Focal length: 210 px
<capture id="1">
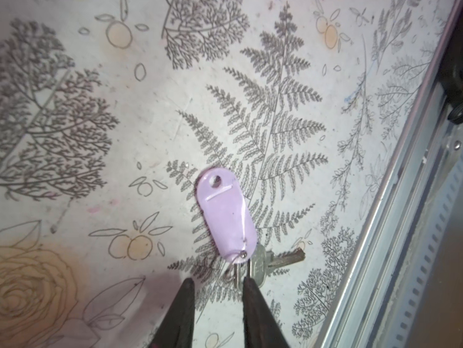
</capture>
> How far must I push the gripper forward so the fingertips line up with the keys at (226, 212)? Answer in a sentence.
Measured along the approach axis, the fingertips are short of the keys at (226, 212) by 0.024 meters.
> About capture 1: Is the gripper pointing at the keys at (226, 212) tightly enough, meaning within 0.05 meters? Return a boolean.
true
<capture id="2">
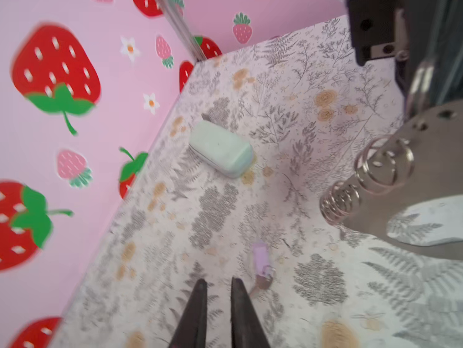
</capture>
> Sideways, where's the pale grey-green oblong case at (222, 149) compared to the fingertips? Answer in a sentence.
Measured sideways from the fingers, the position of the pale grey-green oblong case at (222, 149) is 0.008 meters to the right.
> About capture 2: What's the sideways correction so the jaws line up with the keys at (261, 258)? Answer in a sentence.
With respect to the gripper tips, the lateral displacement of the keys at (261, 258) is 0.065 meters to the right.
